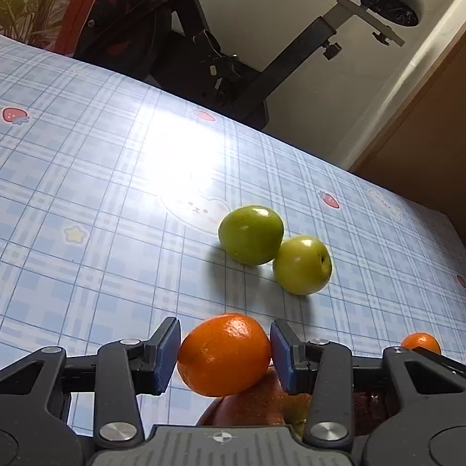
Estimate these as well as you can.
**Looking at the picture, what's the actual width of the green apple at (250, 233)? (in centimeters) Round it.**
5 cm

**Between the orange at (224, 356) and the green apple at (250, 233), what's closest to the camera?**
the orange

